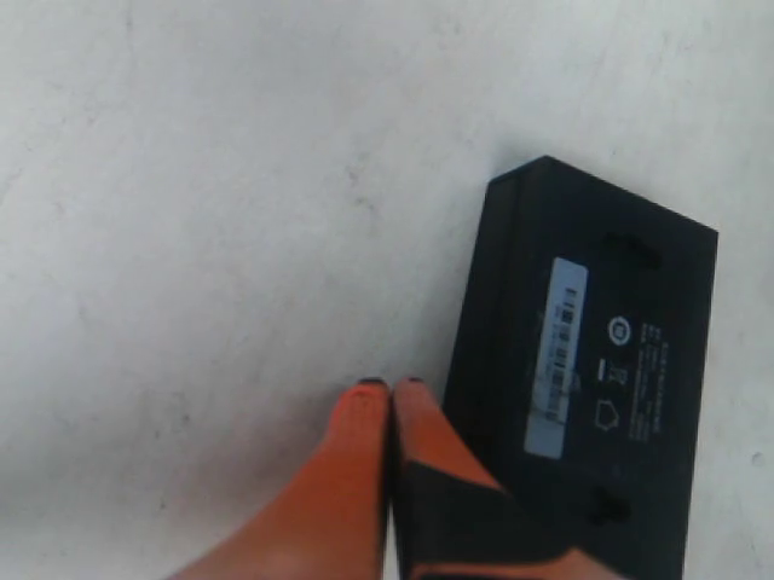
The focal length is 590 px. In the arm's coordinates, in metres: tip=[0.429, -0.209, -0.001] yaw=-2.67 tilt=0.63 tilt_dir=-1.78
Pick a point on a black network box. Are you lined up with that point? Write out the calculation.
Black network box: at (573, 389)
Going straight down, the gripper lands at: (375, 416)
Gap right in the picture ≈ 0.034 m
Gap up in the picture ≈ 0.006 m
Picture right, in the arm's axes = (cos(yaw), sin(yaw)) = (cos(-2.67), sin(-2.67)) = (-0.891, -0.454)
Picture up, in the arm's axes = (-sin(yaw), cos(yaw)) = (0.454, -0.891)
Move = gap right · picture right + gap up · picture up = 0.034 · (-0.891, -0.454) + 0.006 · (0.454, -0.891) = (-0.028, -0.021) m
Goal = tip + move = (0.429, -0.209) + (-0.028, -0.021) = (0.401, -0.230) m
Length of the move = √((-0.028)² + (-0.021)²) = 0.035 m
Lined up (within 0.02 m)? 0.035 ≥ 0.02, so no
